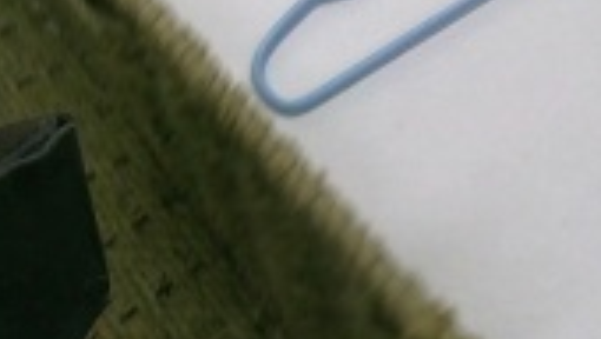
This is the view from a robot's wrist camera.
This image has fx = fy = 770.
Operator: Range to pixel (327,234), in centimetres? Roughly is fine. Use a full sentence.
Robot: Along the camera's viewing axis, pixel (327,234) is 11 cm out.
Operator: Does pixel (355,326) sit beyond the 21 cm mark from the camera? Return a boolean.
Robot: False
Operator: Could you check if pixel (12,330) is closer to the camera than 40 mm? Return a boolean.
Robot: False
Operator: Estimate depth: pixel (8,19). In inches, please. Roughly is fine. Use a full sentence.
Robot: The camera sees pixel (8,19) at a depth of 12 in.
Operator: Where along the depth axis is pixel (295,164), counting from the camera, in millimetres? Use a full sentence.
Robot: Looking through the camera, pixel (295,164) is about 113 mm away.
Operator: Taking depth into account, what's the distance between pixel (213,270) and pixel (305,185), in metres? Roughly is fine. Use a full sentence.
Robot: The 3D distance between pixel (213,270) and pixel (305,185) comes to 0.13 m.
